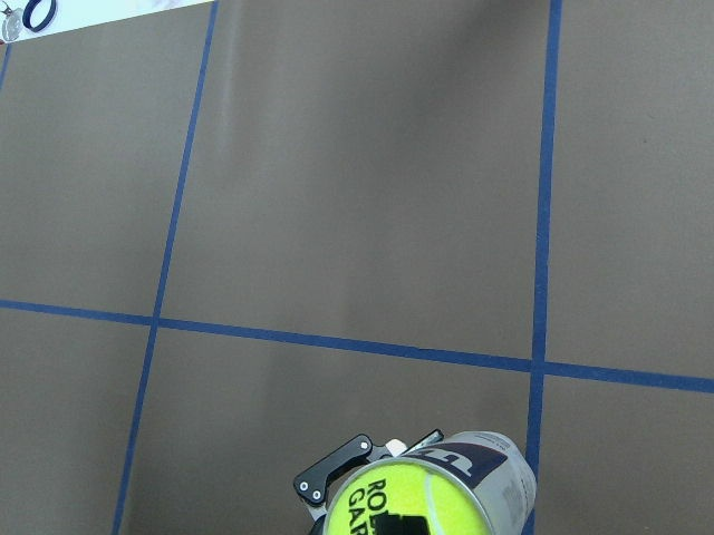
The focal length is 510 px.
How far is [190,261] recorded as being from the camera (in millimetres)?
568

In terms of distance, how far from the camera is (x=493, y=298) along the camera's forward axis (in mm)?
432

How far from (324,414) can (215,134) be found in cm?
33.8

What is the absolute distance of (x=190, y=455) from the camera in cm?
51.8

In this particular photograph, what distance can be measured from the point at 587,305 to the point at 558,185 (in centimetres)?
10.3

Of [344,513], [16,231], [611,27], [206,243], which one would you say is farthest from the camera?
[16,231]

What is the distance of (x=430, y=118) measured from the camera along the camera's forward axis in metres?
0.489

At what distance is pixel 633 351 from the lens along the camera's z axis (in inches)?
15.11

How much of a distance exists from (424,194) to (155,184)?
33.3 centimetres

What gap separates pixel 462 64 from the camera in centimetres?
48.6

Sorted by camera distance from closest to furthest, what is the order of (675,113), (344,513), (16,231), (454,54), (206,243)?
(344,513)
(675,113)
(454,54)
(206,243)
(16,231)

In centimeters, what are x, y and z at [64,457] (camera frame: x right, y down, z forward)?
(-33.3, 21.8, 58.3)

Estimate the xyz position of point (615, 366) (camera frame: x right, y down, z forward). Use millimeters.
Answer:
(194, 76, 387)

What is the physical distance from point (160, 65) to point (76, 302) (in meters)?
0.314

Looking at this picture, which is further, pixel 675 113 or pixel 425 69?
pixel 425 69

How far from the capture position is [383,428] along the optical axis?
446mm

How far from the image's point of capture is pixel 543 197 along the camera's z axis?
433 mm

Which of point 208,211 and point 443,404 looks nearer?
point 443,404

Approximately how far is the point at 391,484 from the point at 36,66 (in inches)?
32.66

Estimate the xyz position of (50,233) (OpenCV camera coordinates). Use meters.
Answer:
(-0.399, -0.042, 0.669)

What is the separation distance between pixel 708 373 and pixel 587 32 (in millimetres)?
295

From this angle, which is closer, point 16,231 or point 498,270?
point 498,270

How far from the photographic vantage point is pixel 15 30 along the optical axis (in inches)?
31.71
